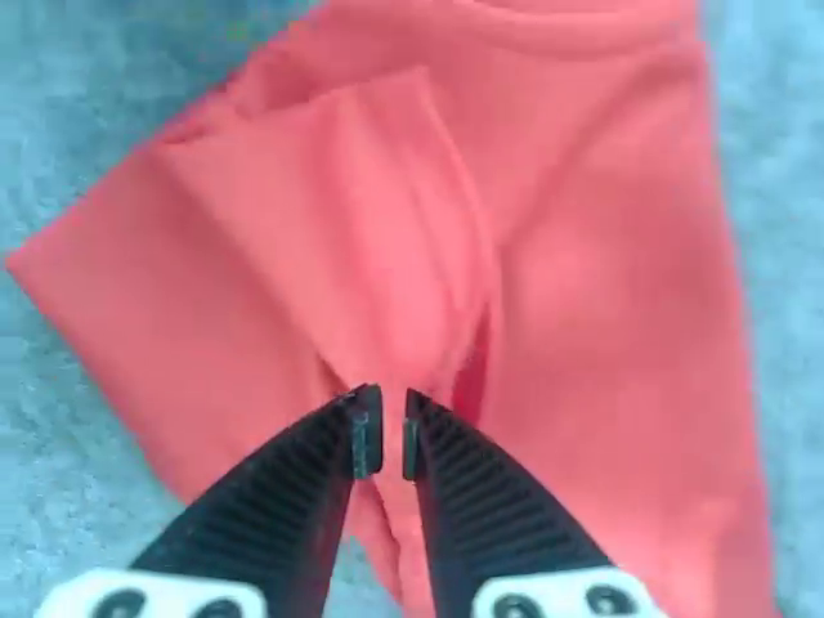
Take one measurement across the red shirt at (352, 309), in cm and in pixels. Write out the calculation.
Actual span ≈ 20.9 cm
Opposite edges: (40, 309), (740, 309)
Span in the image = 740 - 40 = 700 px
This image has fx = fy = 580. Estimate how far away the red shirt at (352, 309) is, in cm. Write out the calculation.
Distance = focal length × actual span / span in the image = 580 × 20.9 / 700 = 17.3 cm
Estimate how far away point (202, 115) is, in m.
0.15
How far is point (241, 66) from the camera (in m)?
0.15
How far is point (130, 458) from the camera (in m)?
0.19
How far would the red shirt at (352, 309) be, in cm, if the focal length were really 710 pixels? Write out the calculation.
Distance = focal length × actual span / span in the image = 710 × 20.9 / 700 = 21.2 cm
